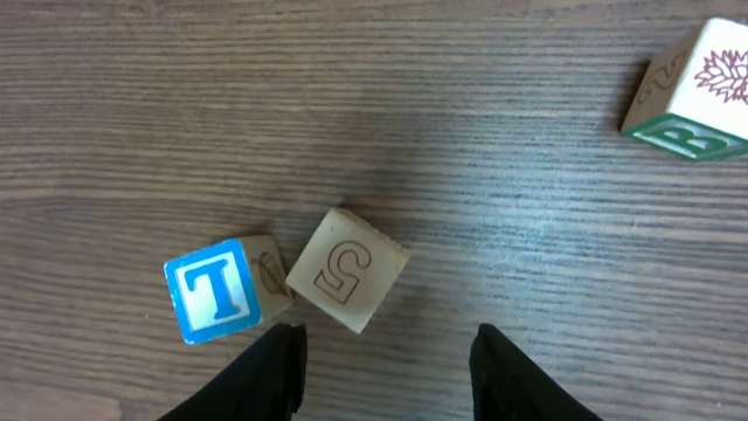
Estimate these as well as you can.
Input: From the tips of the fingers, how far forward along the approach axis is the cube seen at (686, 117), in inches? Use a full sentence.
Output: The axial distance from the jaws to the cube seen at (686, 117) is 1.6 in.
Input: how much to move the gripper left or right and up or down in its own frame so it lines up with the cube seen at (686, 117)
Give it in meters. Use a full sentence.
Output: Aligning the claw with the cube seen at (686, 117) in the tool frame takes 0.092 m to the right and 0.049 m up.
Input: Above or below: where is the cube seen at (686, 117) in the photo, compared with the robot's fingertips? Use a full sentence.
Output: The cube seen at (686, 117) appears above the robot's fingertips in the photo.
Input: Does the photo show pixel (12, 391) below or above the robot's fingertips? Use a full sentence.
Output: Pixel (12, 391) appears below the robot's fingertips in the photo.
